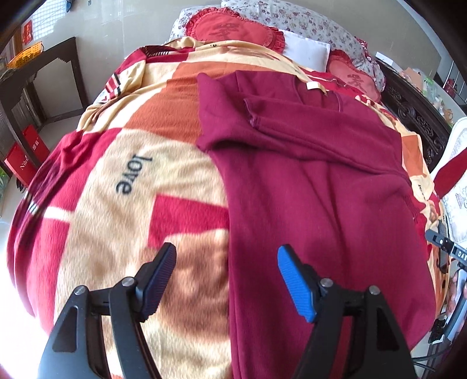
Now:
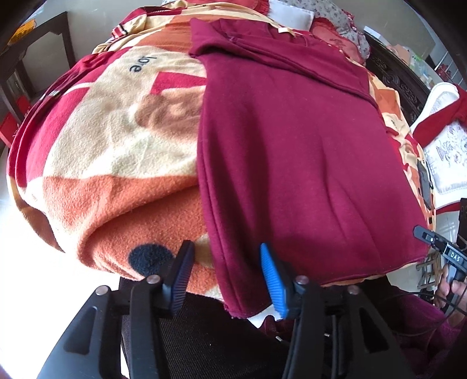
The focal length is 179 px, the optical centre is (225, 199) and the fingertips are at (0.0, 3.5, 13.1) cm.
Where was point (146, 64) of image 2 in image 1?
[137, 176]
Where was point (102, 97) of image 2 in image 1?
[89, 247]
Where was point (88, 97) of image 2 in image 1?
[72, 244]
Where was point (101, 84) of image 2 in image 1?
[82, 219]
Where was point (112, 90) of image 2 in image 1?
[98, 233]
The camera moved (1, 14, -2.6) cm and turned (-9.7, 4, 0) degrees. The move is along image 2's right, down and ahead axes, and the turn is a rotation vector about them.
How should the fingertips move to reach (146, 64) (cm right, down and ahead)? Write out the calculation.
In image 1: (137, 176)
Lens distortion: too large to triangulate
Depth ≈ 18.1 cm
Right of the camera ≈ -11.3 cm
Down from the camera ≈ -19.2 cm
From the fingertips = (right, down, depth) - fingertips = (-11.3, -19.2, 18.1) - (0.0, 3.5, 13.1) = (-11.3, -22.7, 5.0) cm
Is that point where the fingertips would close? no
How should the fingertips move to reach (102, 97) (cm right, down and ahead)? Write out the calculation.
In image 1: (89, 247)
Lens distortion: too large to triangulate
Depth ≈ 14.5 cm
Right of the camera ≈ -14.1 cm
Down from the camera ≈ -11.7 cm
From the fingertips = (right, down, depth) - fingertips = (-14.1, -11.7, 14.5) - (0.0, 3.5, 13.1) = (-14.1, -15.2, 1.4) cm
Is that point where the fingertips would close? no
